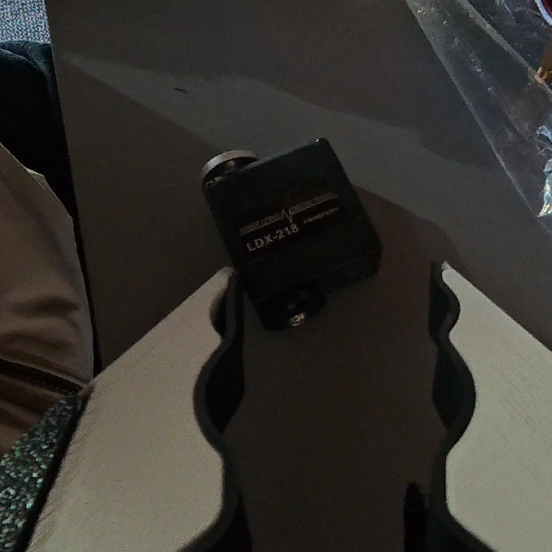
Operator: How far from the camera would you say point (456, 184) is? Answer in millimeters. Don't use digits.
Robot: one hundred eighty millimetres
Operator: Could you estimate how far the small black servo block at (293, 228) is from the camera? Answer in millimeters. Don't use digits.
Robot: one hundred sixty-one millimetres
Operator: At what distance from the camera does point (312, 44) appear? Answer in millimeters. Don't use digits.
Robot: two hundred five millimetres
Operator: So how far away from us is point (231, 70) in this picture? Answer in millimeters. Don't use digits.
Robot: two hundred five millimetres
Operator: Estimate the real-world distance between the small black servo block at (293, 228) and point (456, 184). Answer in millimeters. Don't use digits.
Robot: fifty-nine millimetres
Operator: What distance is point (172, 7) from the camera at? Answer in millimeters. Don't use digits.
Robot: two hundred seventeen millimetres
